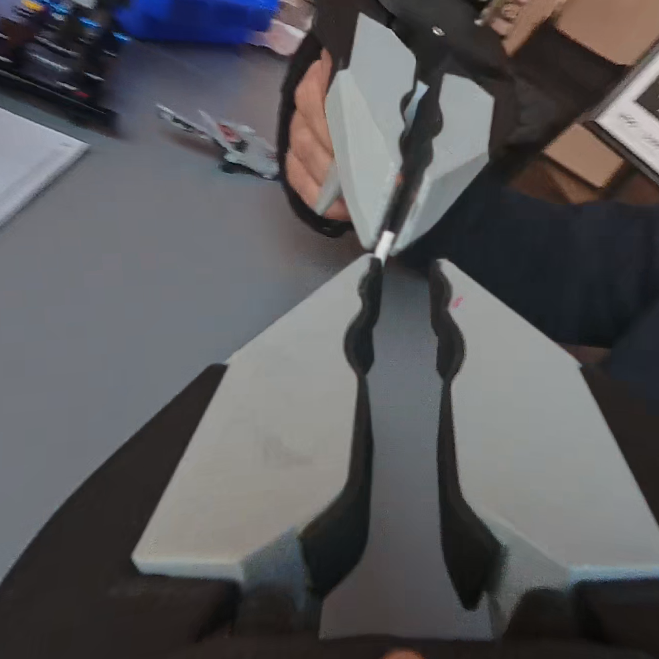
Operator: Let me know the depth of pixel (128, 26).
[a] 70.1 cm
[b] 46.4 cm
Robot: [b] 46.4 cm
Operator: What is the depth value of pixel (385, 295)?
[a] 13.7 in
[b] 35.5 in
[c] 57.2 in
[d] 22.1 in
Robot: [a] 13.7 in
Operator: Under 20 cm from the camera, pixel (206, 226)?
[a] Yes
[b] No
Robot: [b] No
